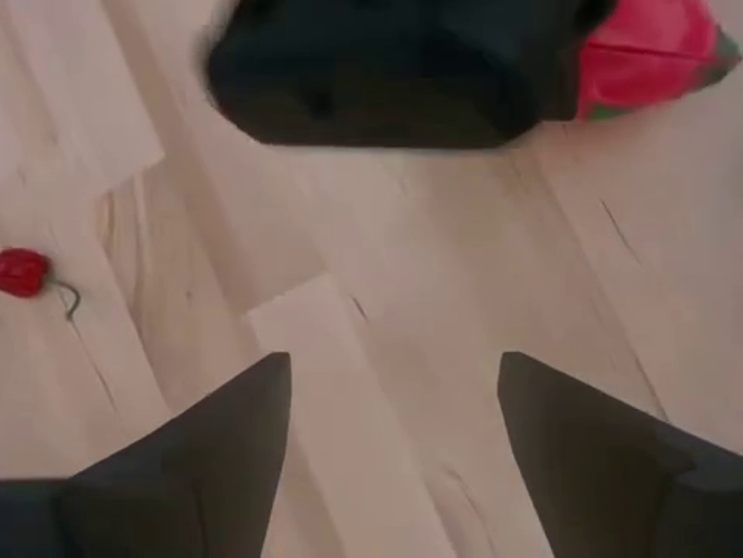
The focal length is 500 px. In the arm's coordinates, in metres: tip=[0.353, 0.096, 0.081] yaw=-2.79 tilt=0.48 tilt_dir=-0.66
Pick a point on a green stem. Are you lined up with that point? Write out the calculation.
Green stem: pixel (54, 281)
Where the gripper would land: (443, 339)
Error right in the image ≈ -0.179 m
Error up in the image ≈ 0.023 m
Image right, in the arm's axes = (cos(yaw), sin(yaw)) = (cos(-2.79), sin(-2.79)) = (-0.939, -0.344)
Image up, in the arm's axes = (-sin(yaw), cos(yaw)) = (0.344, -0.939)
Move = error right * image right + error up * image up = -0.179 * (-0.939, -0.344) + 0.023 * (0.344, -0.939) = (0.176, 0.040) m
Target = tip + move = (0.353, 0.096) + (0.176, 0.040) = (0.529, 0.136) m
Length of the move = sqrt(0.176^2 + 0.040^2) = 0.180 m
Lined up (within 0.02 m)? 0.180 >= 0.02, so no
